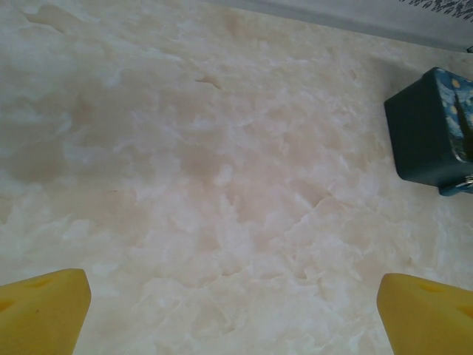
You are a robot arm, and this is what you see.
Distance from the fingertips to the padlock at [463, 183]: 41 cm.
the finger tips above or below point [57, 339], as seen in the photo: Above.
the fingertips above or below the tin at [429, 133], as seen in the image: Below.
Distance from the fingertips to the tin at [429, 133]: 36 cm.
